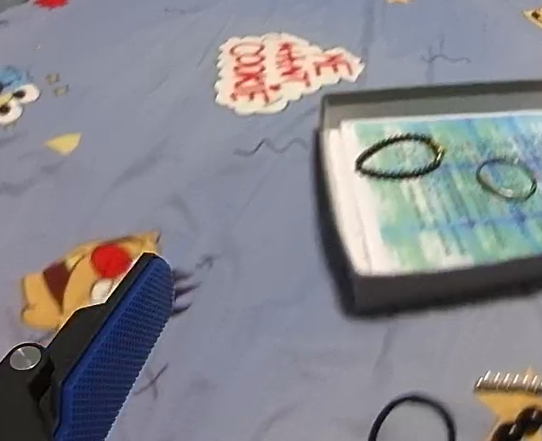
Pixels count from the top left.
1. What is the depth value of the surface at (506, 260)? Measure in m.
About 0.243 m.
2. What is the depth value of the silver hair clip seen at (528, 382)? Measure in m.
About 0.221 m.
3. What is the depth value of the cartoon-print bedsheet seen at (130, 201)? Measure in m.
About 0.342 m.
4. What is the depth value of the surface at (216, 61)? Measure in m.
About 0.476 m.
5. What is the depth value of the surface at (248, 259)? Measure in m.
About 0.306 m.
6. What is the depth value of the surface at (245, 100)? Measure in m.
About 0.426 m.
